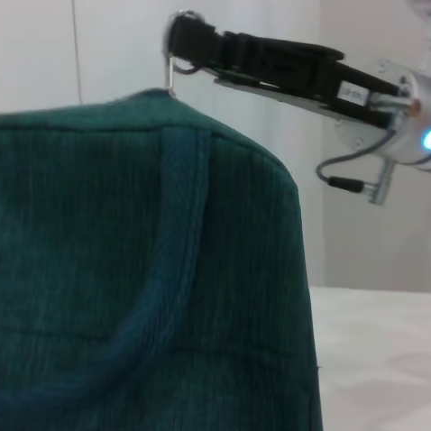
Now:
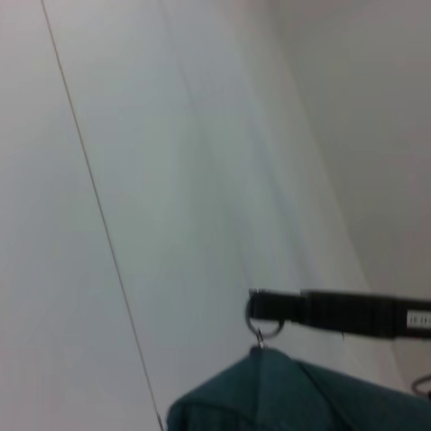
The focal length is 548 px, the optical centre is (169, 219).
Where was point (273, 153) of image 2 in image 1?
out of view
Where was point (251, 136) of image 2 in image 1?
out of view
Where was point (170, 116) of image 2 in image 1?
out of view
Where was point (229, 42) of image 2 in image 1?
out of view
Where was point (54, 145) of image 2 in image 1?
out of view
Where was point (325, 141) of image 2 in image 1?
out of view
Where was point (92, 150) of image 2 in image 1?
out of view
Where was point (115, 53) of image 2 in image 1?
out of view
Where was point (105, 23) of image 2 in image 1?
out of view
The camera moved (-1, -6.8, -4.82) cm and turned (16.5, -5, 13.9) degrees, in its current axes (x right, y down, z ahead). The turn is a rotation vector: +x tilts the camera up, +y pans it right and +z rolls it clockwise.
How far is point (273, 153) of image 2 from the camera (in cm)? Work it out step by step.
Same point in image 1: out of view, so can't triangulate
Depth ≈ 126.3 cm
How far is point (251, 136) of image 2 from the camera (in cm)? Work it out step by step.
Same point in image 1: out of view, so can't triangulate
Depth ≈ 119.5 cm
